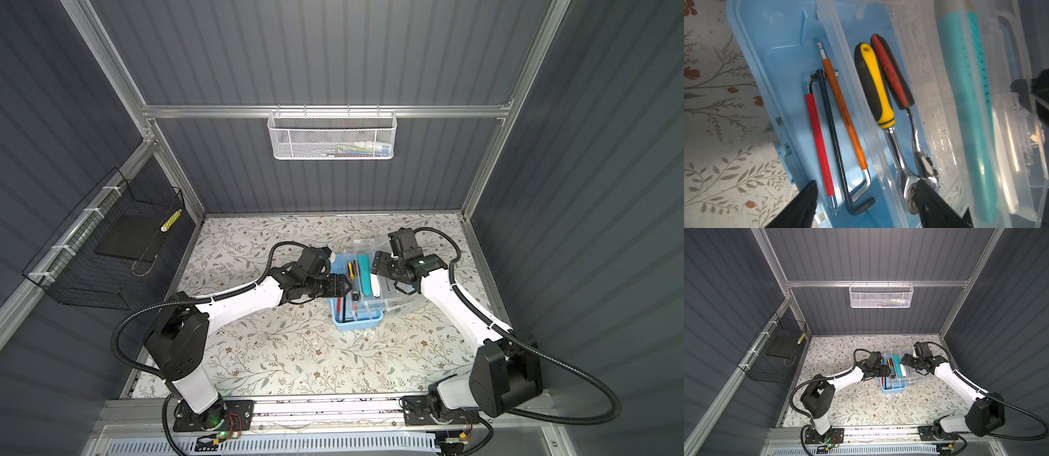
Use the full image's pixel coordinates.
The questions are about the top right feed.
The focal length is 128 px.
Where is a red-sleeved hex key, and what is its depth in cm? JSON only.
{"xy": [820, 142], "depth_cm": 16.8}
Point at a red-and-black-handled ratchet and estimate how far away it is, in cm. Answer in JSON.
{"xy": [893, 75], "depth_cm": 10.8}
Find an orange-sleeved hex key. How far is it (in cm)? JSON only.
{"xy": [848, 118], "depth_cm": 18.5}
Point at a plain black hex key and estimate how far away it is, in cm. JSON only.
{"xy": [834, 138], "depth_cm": 17.8}
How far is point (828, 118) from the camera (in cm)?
17.5
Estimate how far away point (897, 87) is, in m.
0.108
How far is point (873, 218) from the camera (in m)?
0.191
